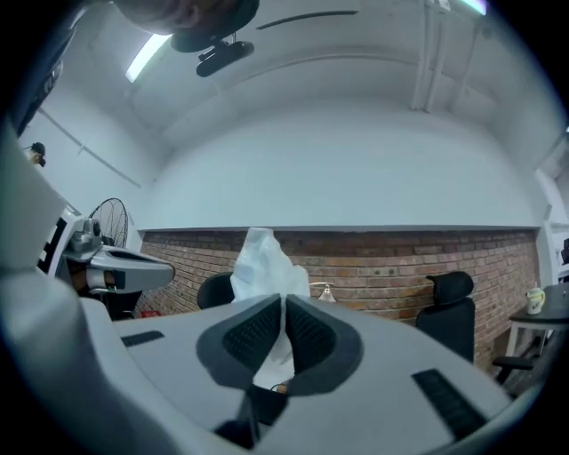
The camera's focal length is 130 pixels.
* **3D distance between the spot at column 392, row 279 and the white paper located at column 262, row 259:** 79.6 centimeters
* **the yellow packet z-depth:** not in frame
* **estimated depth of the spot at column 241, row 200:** 88.6 centimeters
